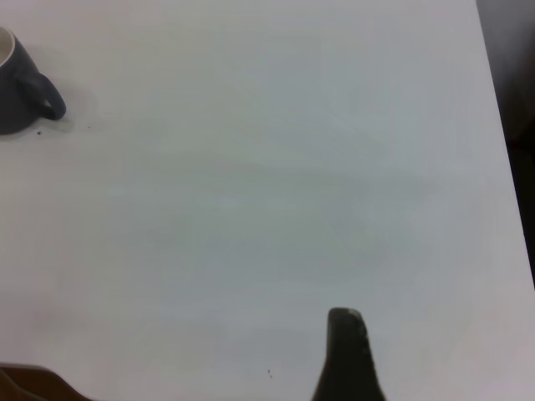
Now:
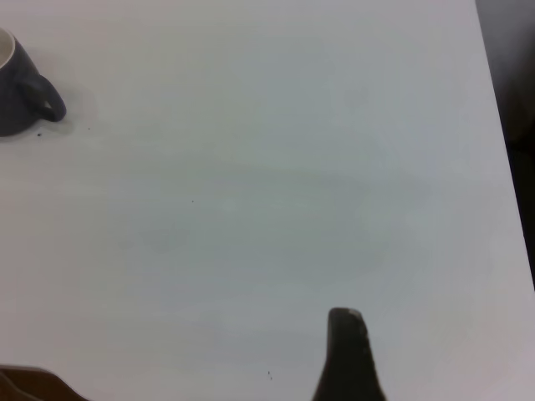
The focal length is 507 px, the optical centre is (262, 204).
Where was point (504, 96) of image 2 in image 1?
[504, 94]
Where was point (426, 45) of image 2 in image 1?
[427, 43]
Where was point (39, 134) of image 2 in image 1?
[39, 133]
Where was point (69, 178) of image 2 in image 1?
[69, 176]
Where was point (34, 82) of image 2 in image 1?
[34, 80]
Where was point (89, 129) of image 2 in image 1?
[88, 127]
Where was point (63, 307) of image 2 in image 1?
[62, 306]
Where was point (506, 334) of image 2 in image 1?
[505, 333]
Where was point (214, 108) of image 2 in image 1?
[214, 106]
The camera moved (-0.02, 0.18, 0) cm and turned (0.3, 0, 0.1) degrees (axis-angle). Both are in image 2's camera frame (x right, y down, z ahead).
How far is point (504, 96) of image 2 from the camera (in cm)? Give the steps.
In image 1: (504, 94)
Lens distortion: small
Corrected for the turn = (504, 94) rotated by (-0.3, 0, -0.1) degrees = (504, 96)
Disparity in x = 504 − 504 = 0 px, too small to triangulate
Depth ≈ 89.0 cm
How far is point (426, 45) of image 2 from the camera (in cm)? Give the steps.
In image 1: (427, 43)
Lens distortion: small
Corrected for the turn = (427, 43) rotated by (-0.3, 0, -0.1) degrees = (426, 46)
Disparity in y = 46 − 45 = 1 px, too small to triangulate
Depth ≈ 64.7 cm
